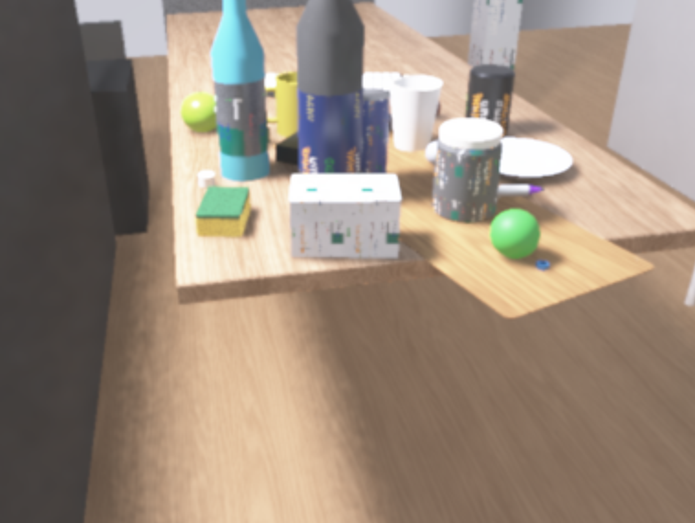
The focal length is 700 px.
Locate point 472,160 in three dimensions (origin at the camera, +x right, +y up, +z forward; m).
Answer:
(0.152, 0.124, 0.869)

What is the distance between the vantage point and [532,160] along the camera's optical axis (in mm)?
1097

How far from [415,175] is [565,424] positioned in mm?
1013

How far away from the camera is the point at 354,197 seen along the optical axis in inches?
31.72

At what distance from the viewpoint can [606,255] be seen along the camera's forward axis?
33.45 inches

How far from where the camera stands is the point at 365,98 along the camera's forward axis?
3.126 ft

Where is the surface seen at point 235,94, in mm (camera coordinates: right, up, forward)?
(-158, 236, 967)

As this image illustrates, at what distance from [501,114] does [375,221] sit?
0.465m

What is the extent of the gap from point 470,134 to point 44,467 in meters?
0.922

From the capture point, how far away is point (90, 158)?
83.38 inches

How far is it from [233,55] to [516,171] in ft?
1.470

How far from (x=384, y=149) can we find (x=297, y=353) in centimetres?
112.6

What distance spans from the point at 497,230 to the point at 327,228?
7.71 inches

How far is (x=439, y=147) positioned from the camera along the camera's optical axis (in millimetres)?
893

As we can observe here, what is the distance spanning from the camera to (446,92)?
1.430m

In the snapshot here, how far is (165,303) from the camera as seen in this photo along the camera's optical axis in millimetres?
2230

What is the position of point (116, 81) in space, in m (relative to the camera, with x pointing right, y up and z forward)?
(-0.837, 0.653, 2.451)

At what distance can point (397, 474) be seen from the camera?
163.8cm
